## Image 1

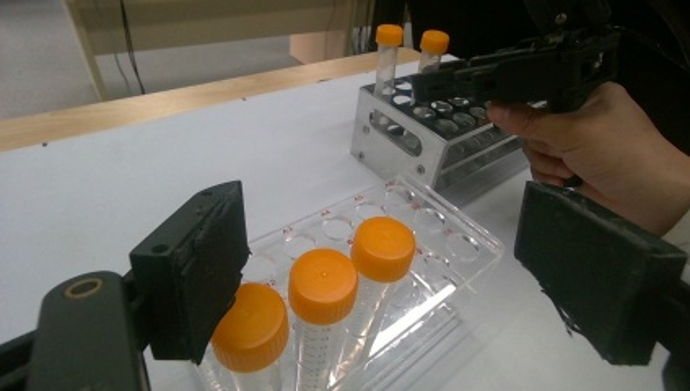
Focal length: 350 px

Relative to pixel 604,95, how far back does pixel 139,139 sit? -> About 4.1 in
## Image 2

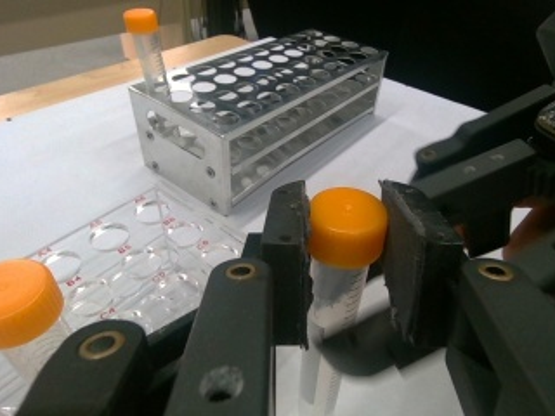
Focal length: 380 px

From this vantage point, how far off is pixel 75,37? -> About 58.4 in
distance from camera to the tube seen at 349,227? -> About 3.5 in
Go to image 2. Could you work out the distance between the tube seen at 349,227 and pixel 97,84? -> About 20.2 in
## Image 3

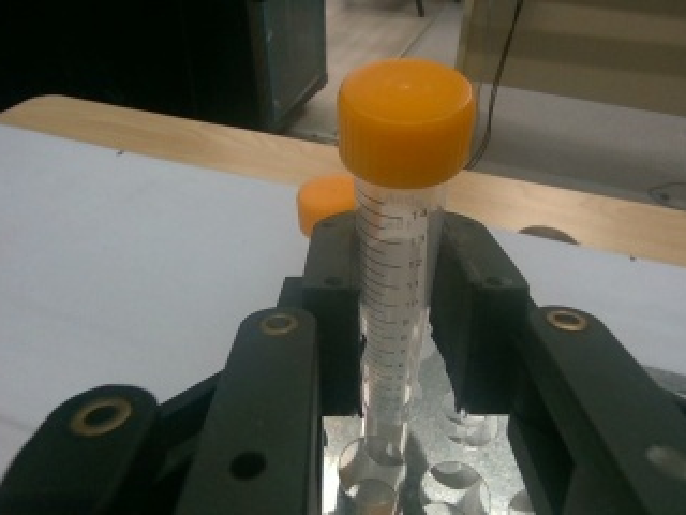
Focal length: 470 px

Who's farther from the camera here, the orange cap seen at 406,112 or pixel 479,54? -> Pixel 479,54
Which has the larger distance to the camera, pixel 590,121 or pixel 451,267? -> Pixel 590,121
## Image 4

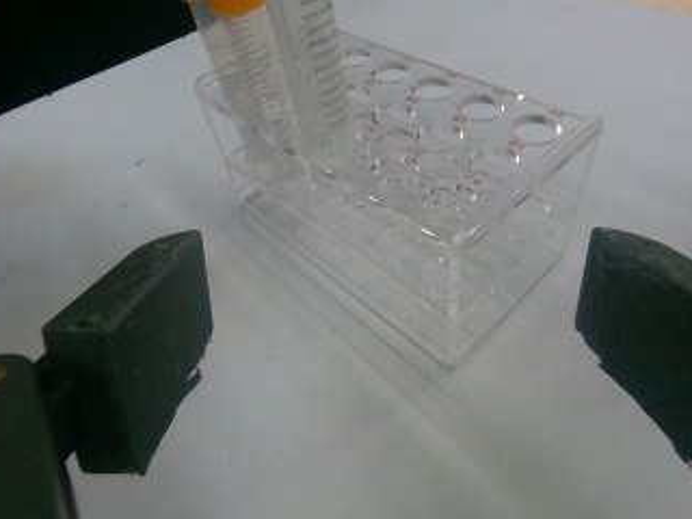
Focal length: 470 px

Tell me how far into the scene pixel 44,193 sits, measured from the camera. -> About 12.0 in
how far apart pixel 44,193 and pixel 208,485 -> About 9.1 in
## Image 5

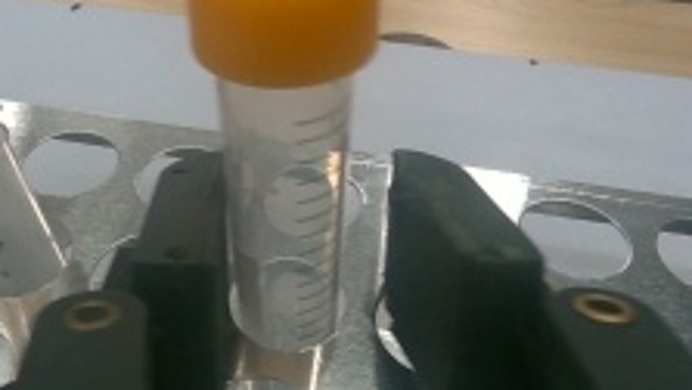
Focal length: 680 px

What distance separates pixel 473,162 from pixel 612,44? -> About 5.6 in
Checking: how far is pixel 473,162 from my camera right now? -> About 9.8 in
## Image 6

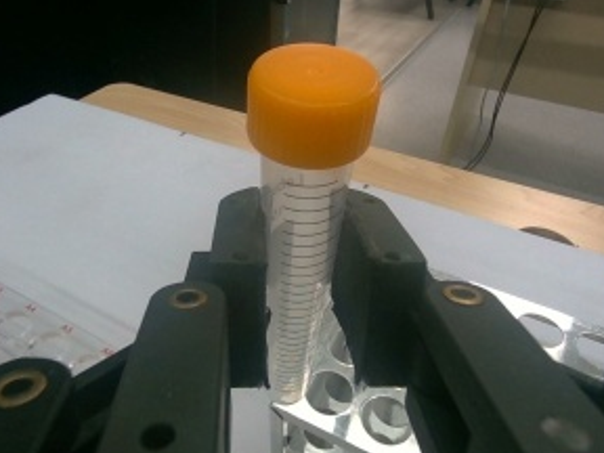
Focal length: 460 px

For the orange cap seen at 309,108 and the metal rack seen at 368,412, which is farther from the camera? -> The metal rack
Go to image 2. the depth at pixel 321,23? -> About 48.7 in
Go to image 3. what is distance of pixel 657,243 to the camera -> About 13.5 in
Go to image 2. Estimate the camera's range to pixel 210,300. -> About 2.5 in
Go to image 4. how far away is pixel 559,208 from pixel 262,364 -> About 6.1 in
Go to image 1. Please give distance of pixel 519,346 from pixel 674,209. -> About 5.2 in
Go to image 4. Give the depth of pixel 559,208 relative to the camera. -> About 8.7 in
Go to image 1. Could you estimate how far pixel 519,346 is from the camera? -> About 8.9 in
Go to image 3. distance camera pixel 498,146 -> About 70.7 in
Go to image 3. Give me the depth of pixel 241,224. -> About 12.9 in
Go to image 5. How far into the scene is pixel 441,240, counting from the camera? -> About 3.1 in
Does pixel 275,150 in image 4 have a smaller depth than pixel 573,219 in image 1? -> No
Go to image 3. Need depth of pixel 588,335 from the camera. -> About 2.7 in
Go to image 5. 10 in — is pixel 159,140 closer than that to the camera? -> Yes
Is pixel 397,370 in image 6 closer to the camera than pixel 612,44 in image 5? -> Yes
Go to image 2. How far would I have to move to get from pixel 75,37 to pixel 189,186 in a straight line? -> About 59.2 in
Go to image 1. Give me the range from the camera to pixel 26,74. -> About 70.6 in
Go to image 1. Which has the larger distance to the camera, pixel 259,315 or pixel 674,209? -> Pixel 674,209
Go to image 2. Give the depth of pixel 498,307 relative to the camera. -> About 2.3 in
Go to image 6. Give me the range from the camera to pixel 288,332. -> About 4.0 in
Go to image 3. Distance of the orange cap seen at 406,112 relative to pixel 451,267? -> About 1.3 in
